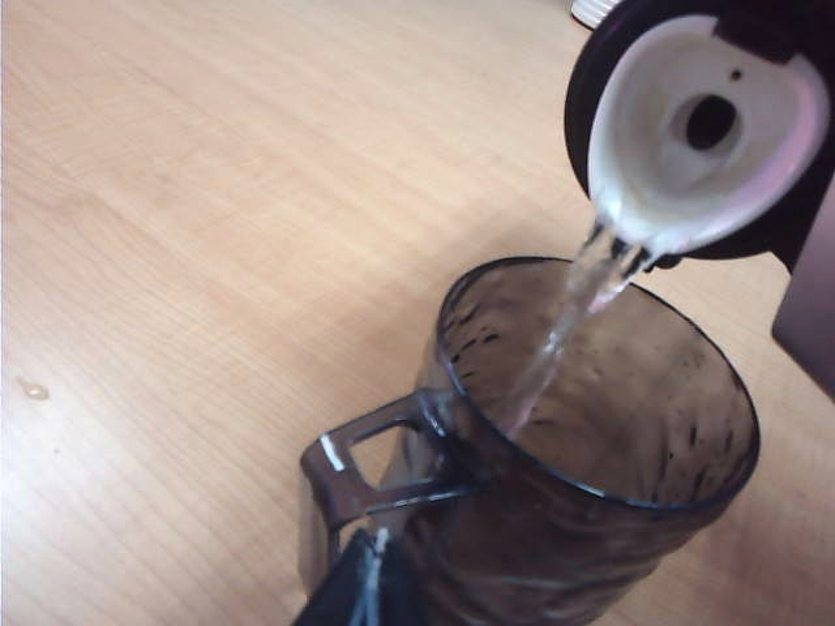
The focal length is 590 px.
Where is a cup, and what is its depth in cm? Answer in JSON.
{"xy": [535, 527], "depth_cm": 11.6}
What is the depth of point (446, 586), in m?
0.14
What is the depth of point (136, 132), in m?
0.33
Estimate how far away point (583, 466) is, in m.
0.19
